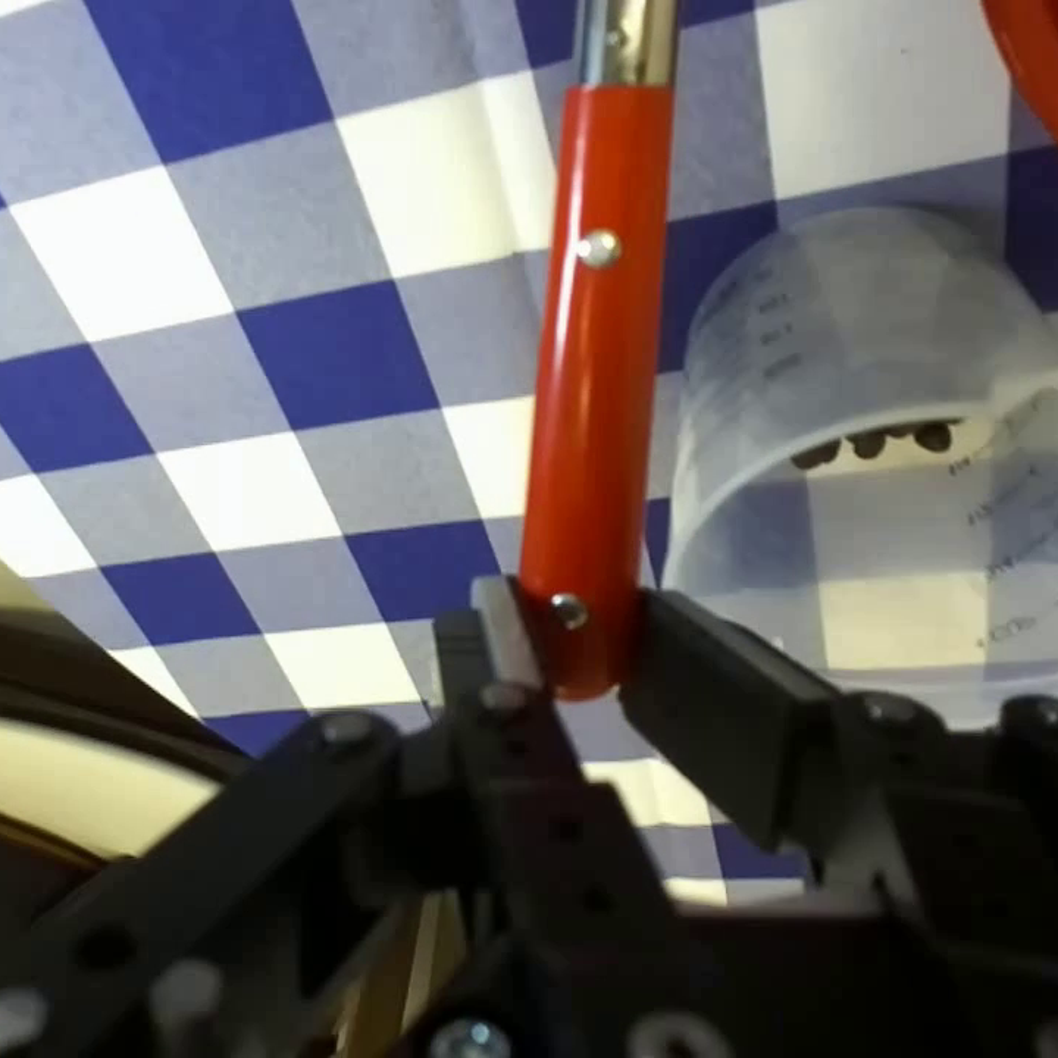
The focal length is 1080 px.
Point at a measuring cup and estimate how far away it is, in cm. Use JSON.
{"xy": [961, 575], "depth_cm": 30.4}
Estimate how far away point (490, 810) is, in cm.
10.3
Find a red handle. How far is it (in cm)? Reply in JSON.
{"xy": [582, 534], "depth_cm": 15.5}
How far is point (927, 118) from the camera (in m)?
0.221
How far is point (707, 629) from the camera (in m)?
0.147
